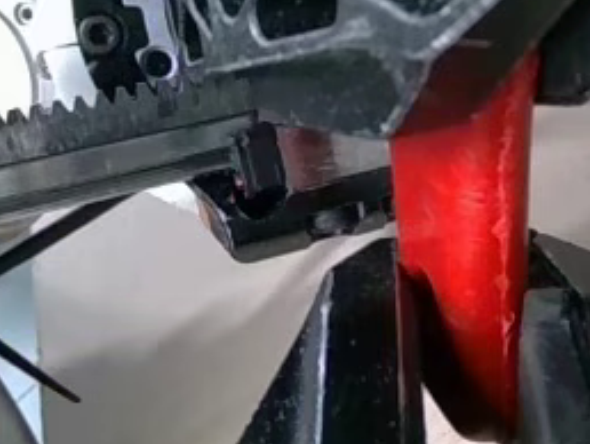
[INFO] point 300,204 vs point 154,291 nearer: point 300,204
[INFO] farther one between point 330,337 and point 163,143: point 163,143
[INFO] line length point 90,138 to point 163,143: 0.9 centimetres
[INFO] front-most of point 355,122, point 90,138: point 355,122
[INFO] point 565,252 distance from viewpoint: 8.3 centimetres
